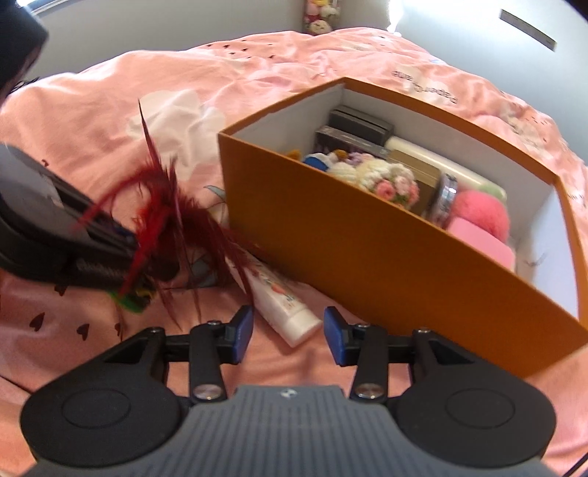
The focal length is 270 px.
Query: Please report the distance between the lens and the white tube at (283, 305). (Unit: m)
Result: 0.191 meters.
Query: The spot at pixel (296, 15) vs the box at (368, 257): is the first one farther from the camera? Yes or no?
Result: Yes.
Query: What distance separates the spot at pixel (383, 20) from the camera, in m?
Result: 1.491 meters.
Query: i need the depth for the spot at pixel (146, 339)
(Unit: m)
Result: 0.075 meters.
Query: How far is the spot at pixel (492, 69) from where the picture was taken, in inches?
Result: 47.4 inches.
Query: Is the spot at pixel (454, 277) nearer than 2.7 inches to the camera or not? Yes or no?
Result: No.
